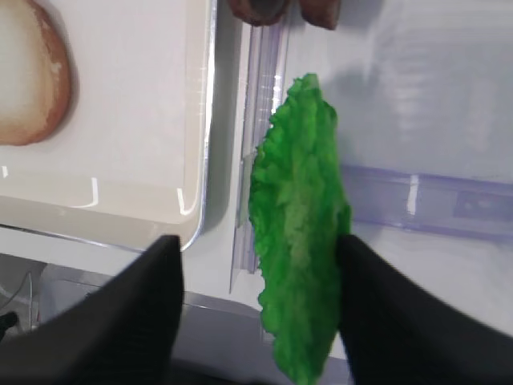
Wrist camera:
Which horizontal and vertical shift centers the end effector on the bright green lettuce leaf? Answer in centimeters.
right 1.4cm; down 1.8cm
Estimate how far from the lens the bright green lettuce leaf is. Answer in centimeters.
12.8cm
